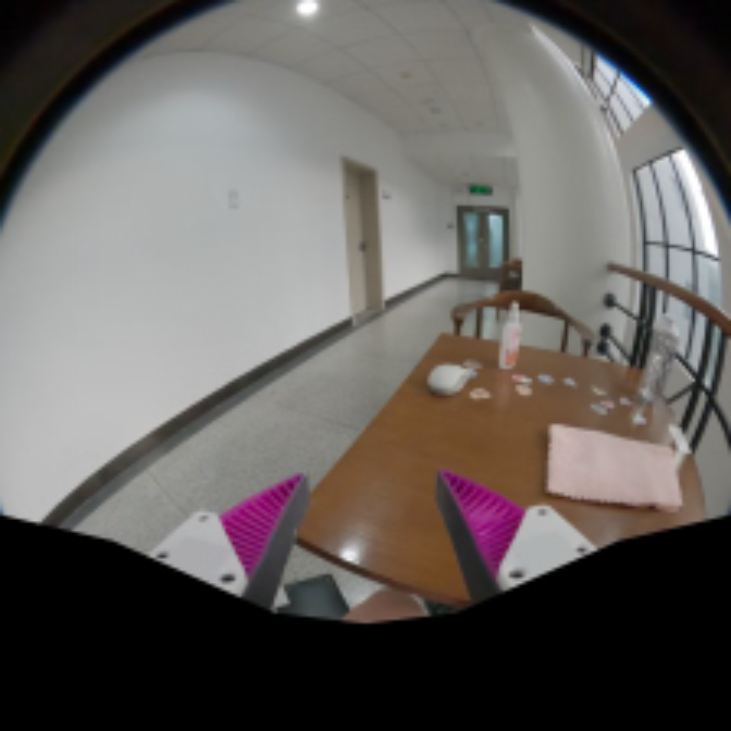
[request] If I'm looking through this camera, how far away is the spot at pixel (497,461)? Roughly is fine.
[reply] The depth is 35 centimeters.
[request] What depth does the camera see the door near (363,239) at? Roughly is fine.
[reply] The door near (363,239) sits about 383 centimeters away.
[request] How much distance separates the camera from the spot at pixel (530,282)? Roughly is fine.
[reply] Estimated at 158 centimeters.
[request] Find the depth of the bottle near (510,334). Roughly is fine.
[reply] Roughly 56 centimeters from the viewpoint.
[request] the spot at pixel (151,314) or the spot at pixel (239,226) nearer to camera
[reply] The spot at pixel (151,314), I think.
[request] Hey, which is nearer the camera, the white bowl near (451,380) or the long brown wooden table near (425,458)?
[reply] The long brown wooden table is closer.
